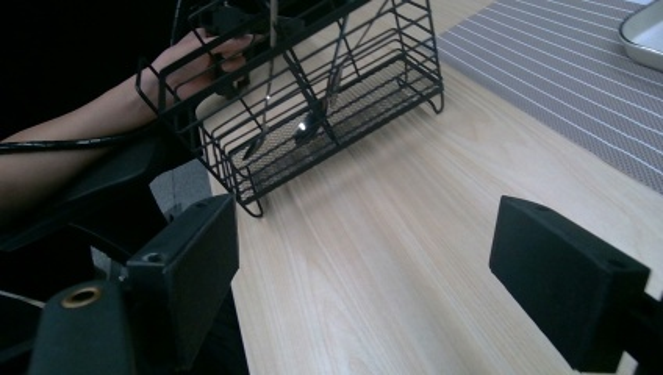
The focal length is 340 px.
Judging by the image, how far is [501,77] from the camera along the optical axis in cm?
31.1

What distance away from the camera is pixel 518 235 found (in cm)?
8.9

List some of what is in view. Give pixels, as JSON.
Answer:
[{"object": "mesh floor", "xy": [357, 111]}]

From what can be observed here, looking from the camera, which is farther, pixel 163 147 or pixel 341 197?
pixel 163 147

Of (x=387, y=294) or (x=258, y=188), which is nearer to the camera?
(x=387, y=294)

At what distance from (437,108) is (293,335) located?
231 mm

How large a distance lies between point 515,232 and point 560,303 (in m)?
0.021

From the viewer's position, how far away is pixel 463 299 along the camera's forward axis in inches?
8.12

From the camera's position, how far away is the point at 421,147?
295mm

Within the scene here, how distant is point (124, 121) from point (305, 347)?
35.5 centimetres

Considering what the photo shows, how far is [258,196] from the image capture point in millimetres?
287

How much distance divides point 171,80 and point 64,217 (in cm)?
21.0

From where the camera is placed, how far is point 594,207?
210mm

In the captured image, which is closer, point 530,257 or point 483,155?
point 530,257

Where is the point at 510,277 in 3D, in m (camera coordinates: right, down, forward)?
(0.049, 0.025, 0.093)

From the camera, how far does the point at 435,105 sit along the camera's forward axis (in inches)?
12.13

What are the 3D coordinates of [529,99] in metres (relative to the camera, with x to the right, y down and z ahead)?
(0.166, -0.074, 0.282)

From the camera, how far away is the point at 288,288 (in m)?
0.257
